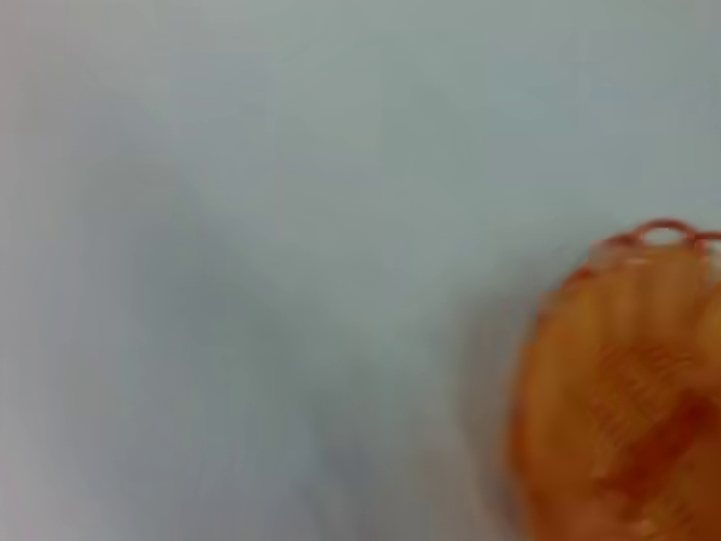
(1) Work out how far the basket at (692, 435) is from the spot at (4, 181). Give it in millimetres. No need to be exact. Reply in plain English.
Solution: Measured point to point, the basket at (692, 435) and the spot at (4, 181) are 266 millimeters apart.
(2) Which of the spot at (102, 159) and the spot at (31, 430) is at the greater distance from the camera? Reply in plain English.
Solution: Checking the spot at (102, 159) against the spot at (31, 430), the farther from the camera turns out to be the spot at (102, 159).
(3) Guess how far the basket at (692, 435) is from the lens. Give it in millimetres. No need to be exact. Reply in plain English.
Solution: The camera is separated from the basket at (692, 435) by 383 millimeters.
